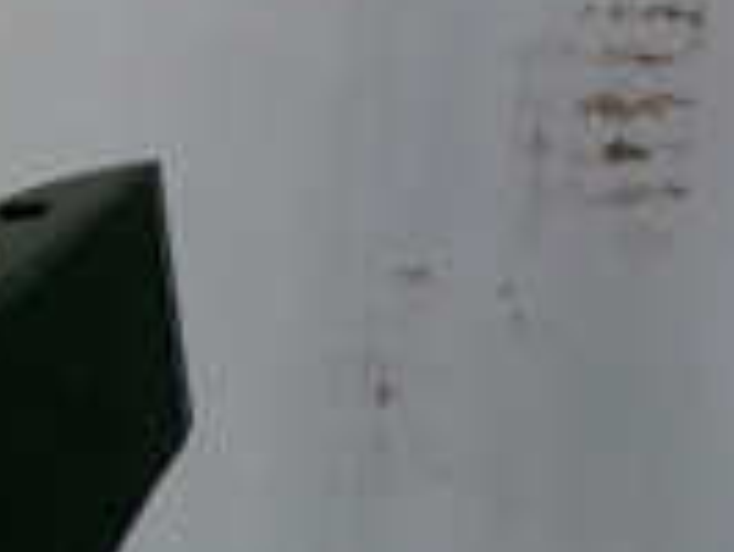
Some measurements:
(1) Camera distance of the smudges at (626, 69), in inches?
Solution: about 11.2 in
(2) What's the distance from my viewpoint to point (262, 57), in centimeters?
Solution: about 31.2 cm
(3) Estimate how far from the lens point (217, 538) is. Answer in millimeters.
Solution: about 326 mm
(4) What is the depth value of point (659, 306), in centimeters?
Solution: about 28.8 cm
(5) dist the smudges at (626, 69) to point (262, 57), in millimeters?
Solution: about 93 mm
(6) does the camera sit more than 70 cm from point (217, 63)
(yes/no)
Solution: no
